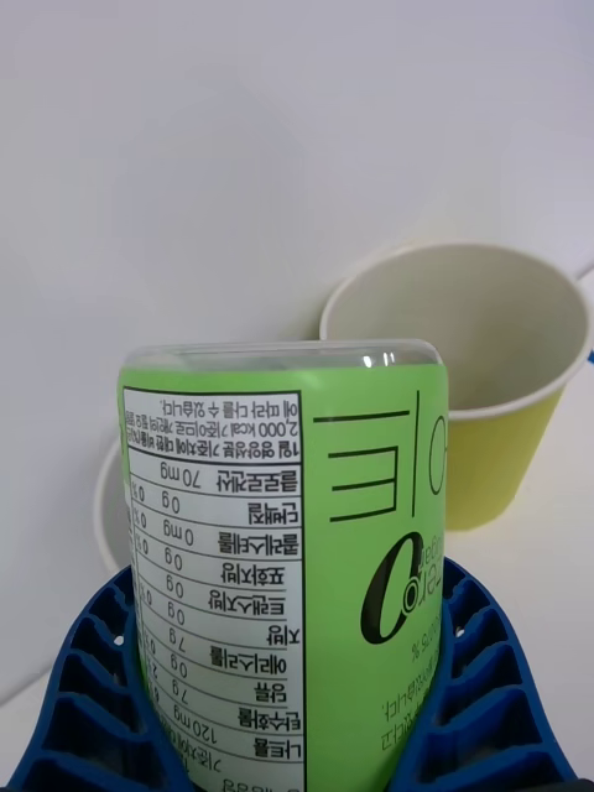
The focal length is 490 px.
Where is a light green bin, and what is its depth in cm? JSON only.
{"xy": [483, 371], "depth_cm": 48.4}
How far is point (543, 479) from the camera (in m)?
0.53
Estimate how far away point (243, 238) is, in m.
0.37
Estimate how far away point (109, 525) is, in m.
0.34
